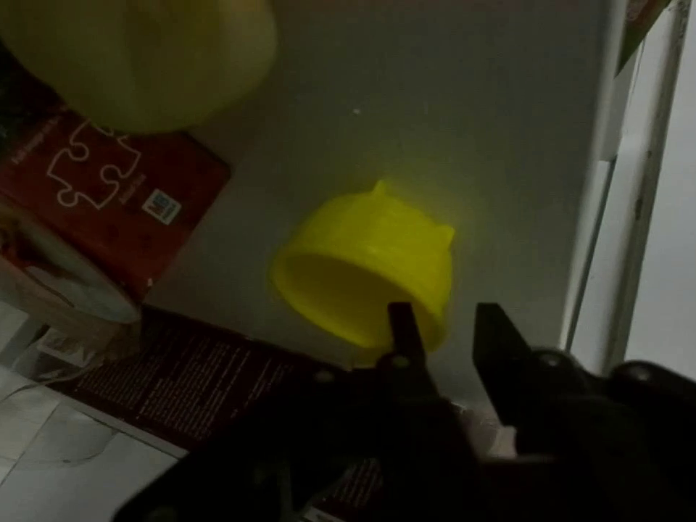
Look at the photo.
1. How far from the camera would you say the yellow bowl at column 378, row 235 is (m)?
0.149 metres
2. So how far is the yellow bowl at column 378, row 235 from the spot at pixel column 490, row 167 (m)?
0.035 metres
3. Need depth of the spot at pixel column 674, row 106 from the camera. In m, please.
0.448 metres
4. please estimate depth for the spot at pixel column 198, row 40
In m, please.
0.086 metres
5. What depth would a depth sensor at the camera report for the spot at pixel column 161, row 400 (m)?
0.340 metres
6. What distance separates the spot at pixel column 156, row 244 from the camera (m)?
0.173 metres
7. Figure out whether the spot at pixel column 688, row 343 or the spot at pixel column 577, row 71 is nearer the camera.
the spot at pixel column 577, row 71
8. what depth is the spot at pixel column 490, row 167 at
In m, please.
0.138 metres
